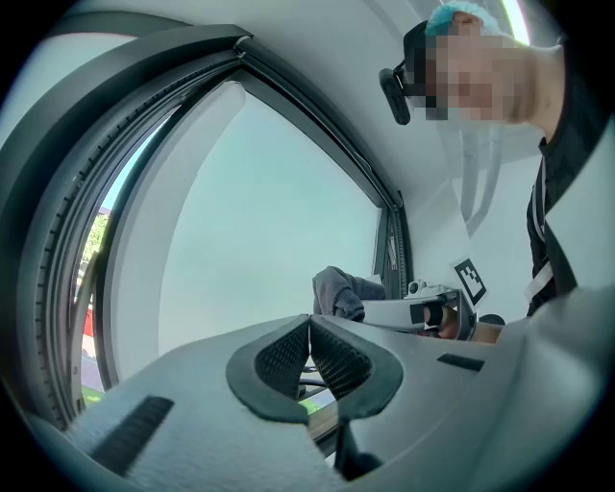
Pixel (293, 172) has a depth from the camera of 37 cm.
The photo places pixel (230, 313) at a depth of 25 cm.
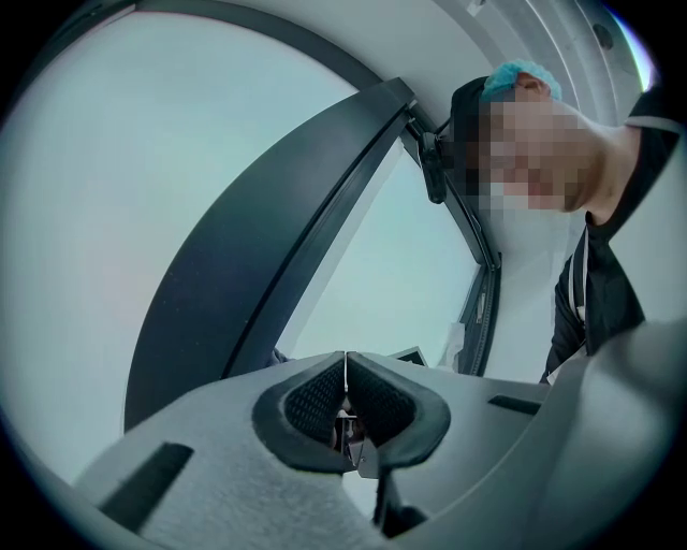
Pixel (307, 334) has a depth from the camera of 36 cm.
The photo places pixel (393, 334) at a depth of 48 cm.
